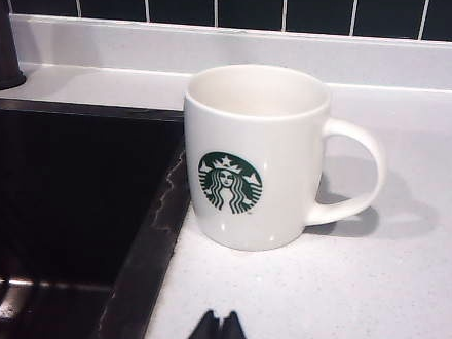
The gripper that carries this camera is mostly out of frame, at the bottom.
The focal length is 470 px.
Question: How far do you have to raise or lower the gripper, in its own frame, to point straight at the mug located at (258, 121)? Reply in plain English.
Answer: In gripper coordinates, the vertical correction needed to align with the mug located at (258, 121) is 3.1 cm down.

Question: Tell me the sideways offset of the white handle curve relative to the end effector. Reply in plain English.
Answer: The off-center distance of the white handle curve from the gripper centerline is 3.8 cm right.

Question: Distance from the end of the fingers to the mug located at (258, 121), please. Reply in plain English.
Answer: The mug lies roughly 15.1 cm from the fingertips.

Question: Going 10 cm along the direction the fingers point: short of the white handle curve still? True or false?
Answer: true

